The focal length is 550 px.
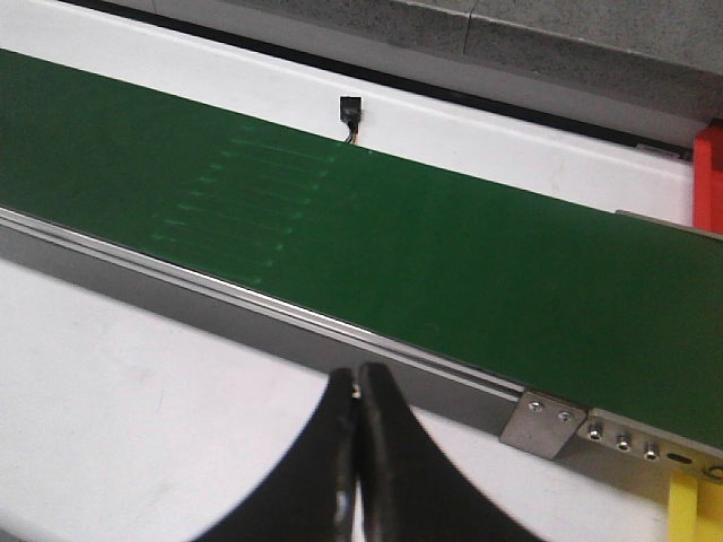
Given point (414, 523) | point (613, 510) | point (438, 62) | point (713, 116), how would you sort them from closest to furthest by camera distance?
point (414, 523) → point (613, 510) → point (713, 116) → point (438, 62)

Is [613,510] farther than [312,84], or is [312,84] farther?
[312,84]

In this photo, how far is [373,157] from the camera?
404mm

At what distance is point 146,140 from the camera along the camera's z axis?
413mm

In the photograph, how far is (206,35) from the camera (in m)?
0.628

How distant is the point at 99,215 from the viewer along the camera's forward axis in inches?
14.39

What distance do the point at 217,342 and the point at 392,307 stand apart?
0.137 m

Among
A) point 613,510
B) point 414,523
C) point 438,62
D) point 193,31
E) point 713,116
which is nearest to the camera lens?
point 414,523

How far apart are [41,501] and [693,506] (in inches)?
13.97

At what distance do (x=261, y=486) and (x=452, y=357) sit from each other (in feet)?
0.793

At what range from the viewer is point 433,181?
1.279 feet

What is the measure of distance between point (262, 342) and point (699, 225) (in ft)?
1.108

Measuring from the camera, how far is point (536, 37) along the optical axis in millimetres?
467

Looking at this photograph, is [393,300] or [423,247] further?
[423,247]

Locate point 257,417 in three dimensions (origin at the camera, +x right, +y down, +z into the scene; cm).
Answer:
(-6.4, 10.1, 35.3)

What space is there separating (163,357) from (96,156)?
15.2 centimetres

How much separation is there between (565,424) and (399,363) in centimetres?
9.4

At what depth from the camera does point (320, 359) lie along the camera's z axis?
0.361 metres

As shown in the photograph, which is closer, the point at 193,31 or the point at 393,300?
the point at 393,300

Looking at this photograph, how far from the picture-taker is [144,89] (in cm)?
45.1

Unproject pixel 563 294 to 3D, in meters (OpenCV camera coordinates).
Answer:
(0.122, 0.022, 0.332)

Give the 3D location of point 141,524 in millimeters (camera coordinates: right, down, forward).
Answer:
(-120, 148, 312)

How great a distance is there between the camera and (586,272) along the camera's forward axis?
0.343 meters
